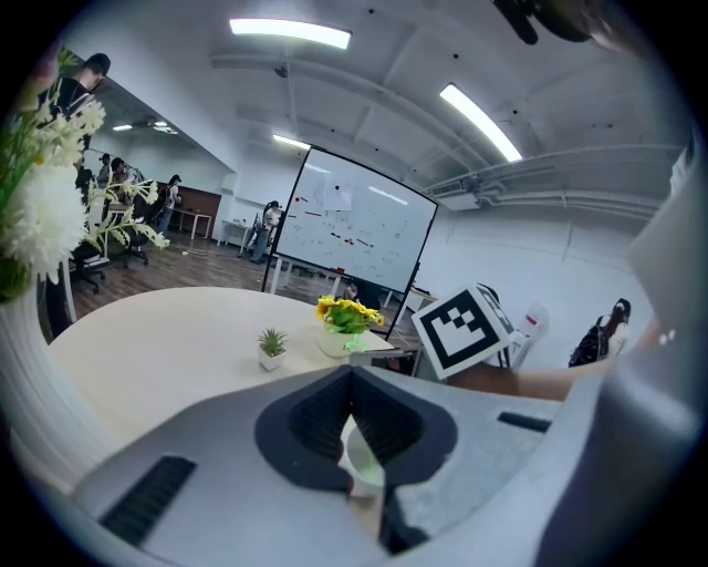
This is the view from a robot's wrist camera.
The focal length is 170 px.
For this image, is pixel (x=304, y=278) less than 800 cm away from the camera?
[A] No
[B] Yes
[B] Yes
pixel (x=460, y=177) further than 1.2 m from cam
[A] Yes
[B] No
[A] Yes
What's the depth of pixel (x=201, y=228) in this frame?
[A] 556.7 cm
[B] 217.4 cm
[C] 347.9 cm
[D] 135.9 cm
[C] 347.9 cm
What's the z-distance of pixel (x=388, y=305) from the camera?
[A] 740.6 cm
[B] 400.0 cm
[B] 400.0 cm
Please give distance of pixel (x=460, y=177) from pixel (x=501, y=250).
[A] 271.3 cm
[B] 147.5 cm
[B] 147.5 cm
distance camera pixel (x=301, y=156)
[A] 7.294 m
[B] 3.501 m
[B] 3.501 m
